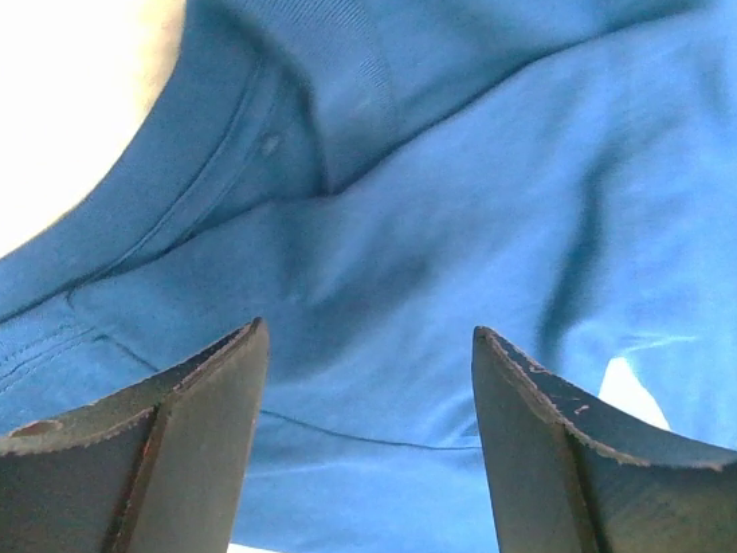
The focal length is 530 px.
Point (195, 295) or point (71, 469), which one's closer?
Point (71, 469)

I want to know how far point (232, 47) is from the camera. I need it in cm. No need to be exact. Say it as you would aloud.
Thirteen centimetres

Compute the depth of point (220, 11) in camera coordinates. I need it in cm. No need to be exact. Say it as you would aloud.
Twelve centimetres

